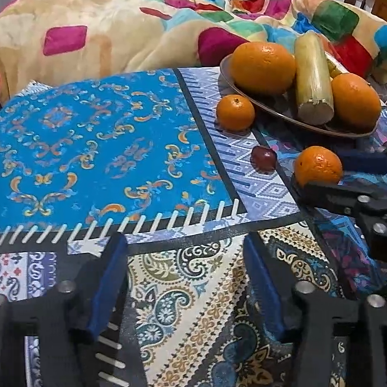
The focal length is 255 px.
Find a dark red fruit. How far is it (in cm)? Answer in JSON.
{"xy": [264, 156], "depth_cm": 18.2}
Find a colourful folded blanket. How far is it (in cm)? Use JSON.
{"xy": [111, 26], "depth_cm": 43.8}
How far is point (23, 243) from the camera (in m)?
0.128
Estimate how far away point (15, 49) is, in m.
0.411
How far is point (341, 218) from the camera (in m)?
0.158
